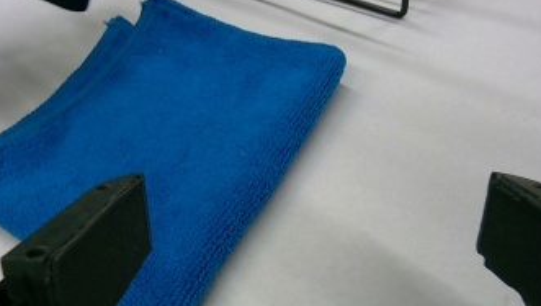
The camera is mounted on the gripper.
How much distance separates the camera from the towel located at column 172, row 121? About 19.6cm.
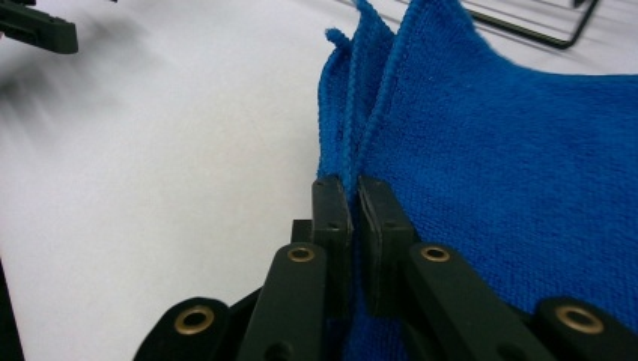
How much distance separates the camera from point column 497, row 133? About 15.0cm.
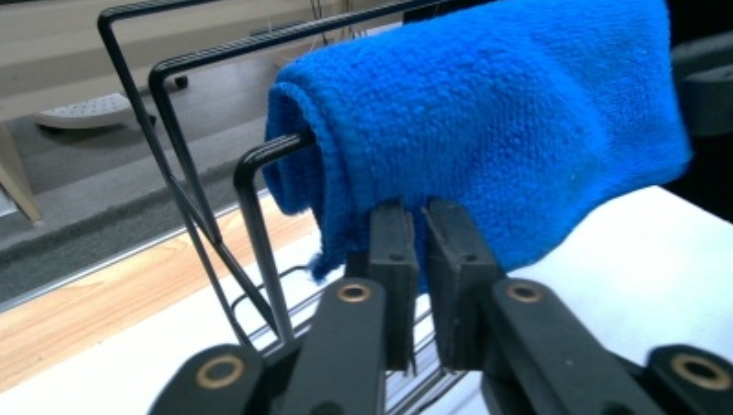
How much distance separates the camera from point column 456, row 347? About 7.9cm.
